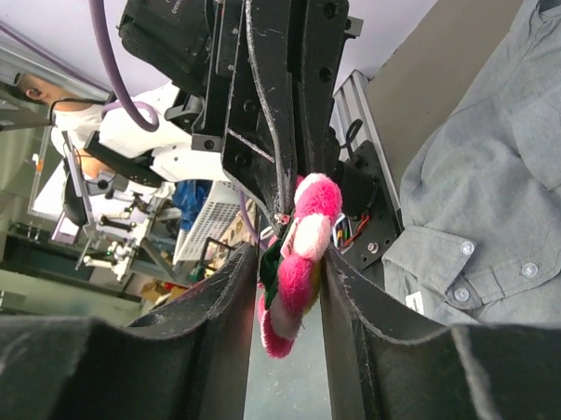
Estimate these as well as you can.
Q1. The pale button located at (530, 270) sits toward which compass direction, west or east, if this photo was taken with the camera level and looking south?
A1. west

Q2. Does the part of the garment located at (495, 247) fall inside the left half of the frame?
A2. no

